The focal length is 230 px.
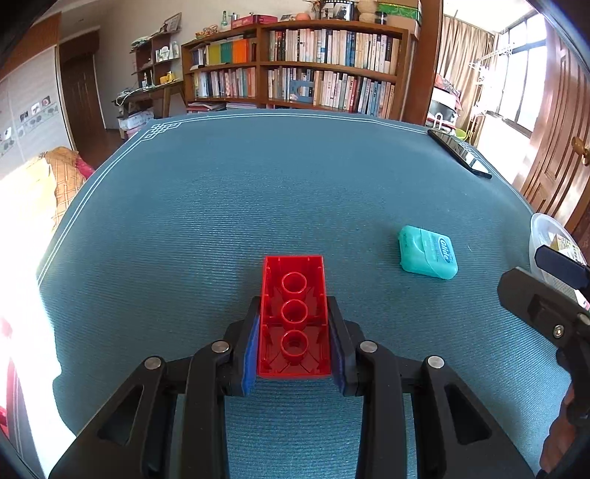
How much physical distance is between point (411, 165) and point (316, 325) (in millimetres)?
269

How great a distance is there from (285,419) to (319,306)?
62 mm

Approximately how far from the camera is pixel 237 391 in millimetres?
63

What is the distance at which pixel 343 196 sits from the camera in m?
0.209

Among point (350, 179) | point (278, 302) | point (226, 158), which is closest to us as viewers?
point (278, 302)

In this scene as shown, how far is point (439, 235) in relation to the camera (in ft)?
0.526

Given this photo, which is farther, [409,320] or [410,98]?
[410,98]

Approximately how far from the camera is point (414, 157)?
0.965ft

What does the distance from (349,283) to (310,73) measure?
1.267 meters

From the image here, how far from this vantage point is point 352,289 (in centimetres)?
14.1

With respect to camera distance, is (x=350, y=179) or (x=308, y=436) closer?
(x=308, y=436)

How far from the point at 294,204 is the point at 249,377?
0.492ft

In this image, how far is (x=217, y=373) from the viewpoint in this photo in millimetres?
65

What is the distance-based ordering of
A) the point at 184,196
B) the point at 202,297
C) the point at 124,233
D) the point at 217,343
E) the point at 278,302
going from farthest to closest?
the point at 184,196 > the point at 124,233 > the point at 202,297 > the point at 278,302 > the point at 217,343

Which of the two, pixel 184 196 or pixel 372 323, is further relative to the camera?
pixel 184 196

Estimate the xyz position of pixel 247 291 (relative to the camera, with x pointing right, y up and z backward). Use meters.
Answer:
(-0.029, -0.032, -0.136)

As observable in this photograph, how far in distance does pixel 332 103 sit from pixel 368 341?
1.254 m

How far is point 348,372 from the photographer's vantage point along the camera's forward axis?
0.068 metres

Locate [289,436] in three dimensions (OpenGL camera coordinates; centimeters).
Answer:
(-0.2, -9.7, -8.1)

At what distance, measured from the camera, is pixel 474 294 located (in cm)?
13.8

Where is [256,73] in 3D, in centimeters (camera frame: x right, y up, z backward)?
(-23.1, 101.1, -110.5)

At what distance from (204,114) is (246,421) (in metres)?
0.480

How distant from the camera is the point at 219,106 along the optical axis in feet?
4.524
